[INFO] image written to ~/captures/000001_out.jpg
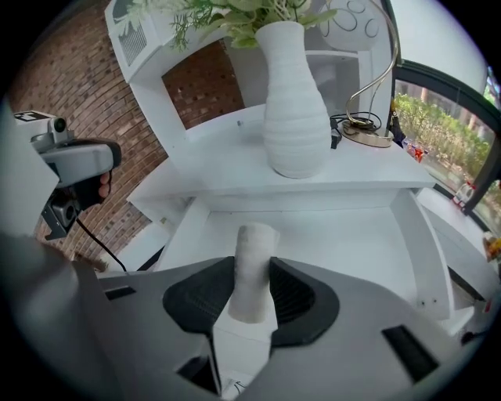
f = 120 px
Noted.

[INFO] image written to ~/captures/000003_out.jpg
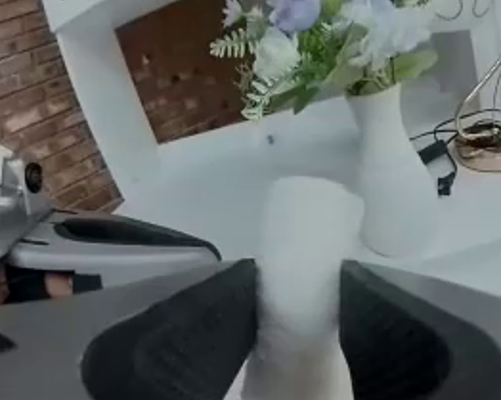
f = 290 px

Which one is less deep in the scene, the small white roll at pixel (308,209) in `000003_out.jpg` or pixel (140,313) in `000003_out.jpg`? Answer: pixel (140,313) in `000003_out.jpg`
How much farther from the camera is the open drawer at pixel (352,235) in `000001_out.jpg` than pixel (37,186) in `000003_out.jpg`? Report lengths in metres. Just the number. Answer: 0.043
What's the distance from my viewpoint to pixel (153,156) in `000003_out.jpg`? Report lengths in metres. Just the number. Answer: 0.981
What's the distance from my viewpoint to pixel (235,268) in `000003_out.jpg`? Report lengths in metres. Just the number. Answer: 0.113
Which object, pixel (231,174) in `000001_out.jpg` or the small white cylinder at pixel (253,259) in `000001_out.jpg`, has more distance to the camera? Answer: pixel (231,174) in `000001_out.jpg`
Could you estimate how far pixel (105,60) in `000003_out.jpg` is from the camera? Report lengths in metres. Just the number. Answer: 0.793
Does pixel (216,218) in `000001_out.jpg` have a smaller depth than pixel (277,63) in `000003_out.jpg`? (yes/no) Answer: No
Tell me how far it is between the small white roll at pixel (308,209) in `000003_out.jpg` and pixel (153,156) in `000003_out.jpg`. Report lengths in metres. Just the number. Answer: 0.948
